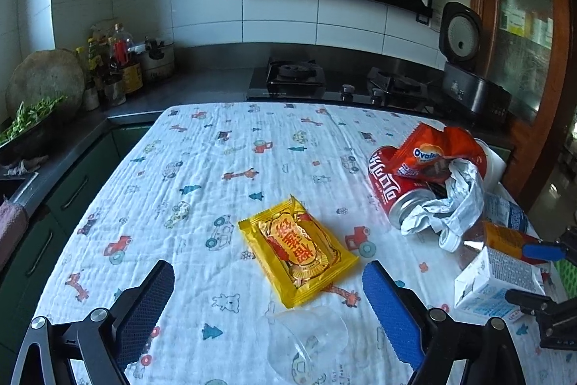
> Is the cartoon-print cloth at (207, 166) nearer to the camera than the yellow snack wrapper at (298, 253), or the other way round?
The yellow snack wrapper
> is the yellow snack wrapper at (298, 253) thinner than 100 mm across
Yes
